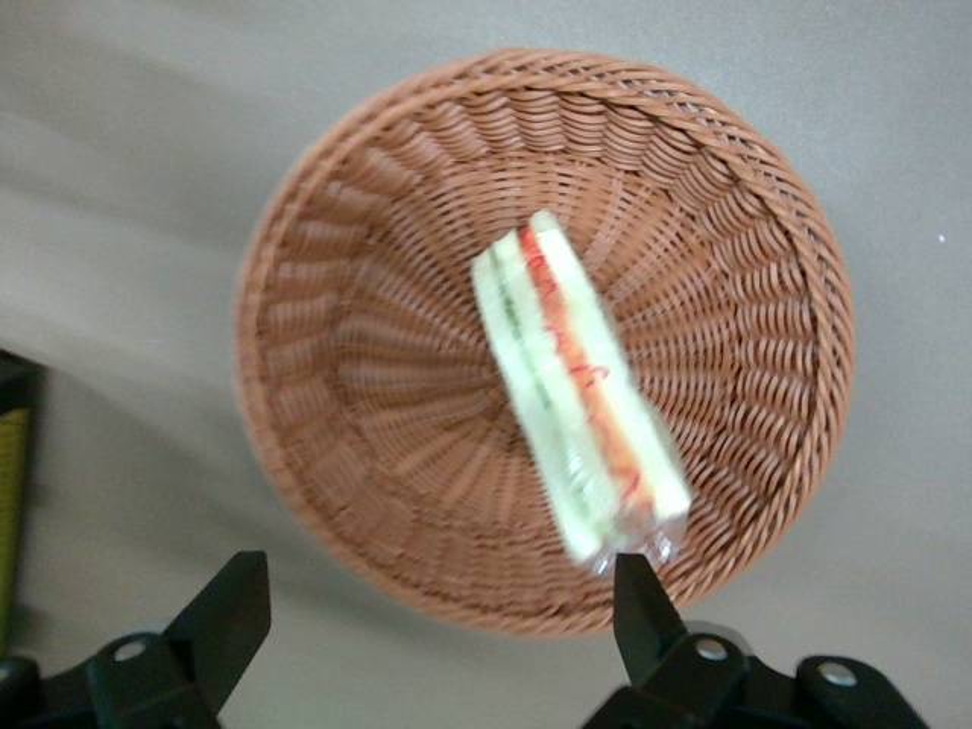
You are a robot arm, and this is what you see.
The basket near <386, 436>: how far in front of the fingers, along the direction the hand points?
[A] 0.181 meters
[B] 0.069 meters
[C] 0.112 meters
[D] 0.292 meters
[A]
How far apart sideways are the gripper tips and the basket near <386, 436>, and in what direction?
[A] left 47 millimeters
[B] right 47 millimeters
[A]
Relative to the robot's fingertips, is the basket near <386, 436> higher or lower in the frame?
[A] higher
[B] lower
[A]
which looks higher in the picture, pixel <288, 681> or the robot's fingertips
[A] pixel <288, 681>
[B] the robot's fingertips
[B]
